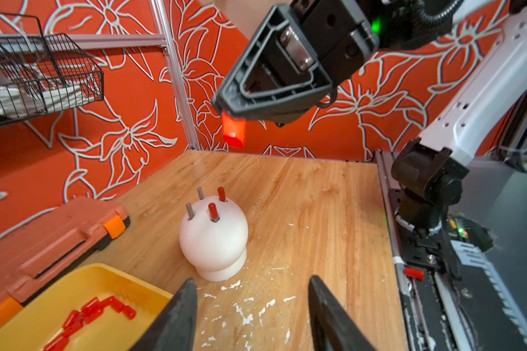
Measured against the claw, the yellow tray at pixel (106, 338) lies left.
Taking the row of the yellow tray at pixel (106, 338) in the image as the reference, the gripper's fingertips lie above it.
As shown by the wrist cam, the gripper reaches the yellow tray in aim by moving down.
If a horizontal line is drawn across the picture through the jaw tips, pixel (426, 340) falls below it.
